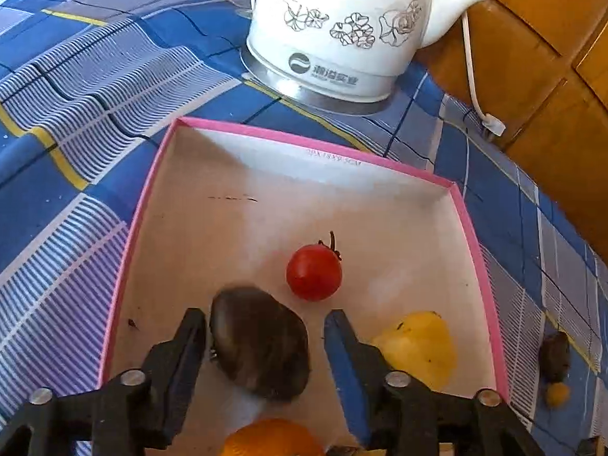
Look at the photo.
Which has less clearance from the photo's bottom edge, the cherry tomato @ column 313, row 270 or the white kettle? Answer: The cherry tomato
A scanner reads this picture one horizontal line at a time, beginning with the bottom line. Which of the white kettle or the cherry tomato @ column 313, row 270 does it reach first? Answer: The cherry tomato
